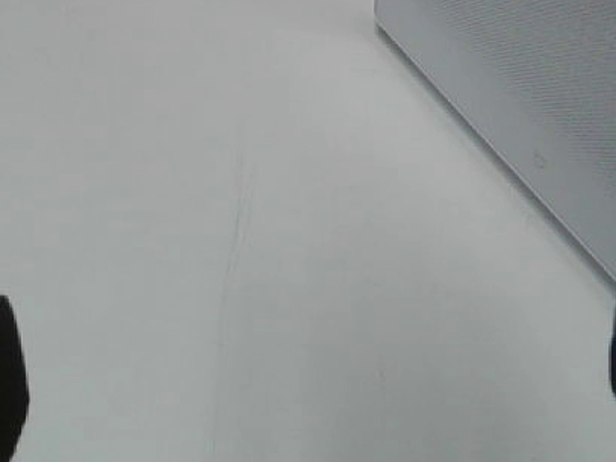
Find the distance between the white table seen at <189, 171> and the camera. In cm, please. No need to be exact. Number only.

47

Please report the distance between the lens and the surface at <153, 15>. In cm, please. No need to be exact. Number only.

55

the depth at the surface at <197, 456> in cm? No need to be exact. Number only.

37

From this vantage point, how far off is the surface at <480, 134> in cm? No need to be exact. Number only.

48

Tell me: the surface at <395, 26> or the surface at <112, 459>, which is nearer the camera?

surface at <112, 459>

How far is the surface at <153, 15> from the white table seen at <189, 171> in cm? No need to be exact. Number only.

16

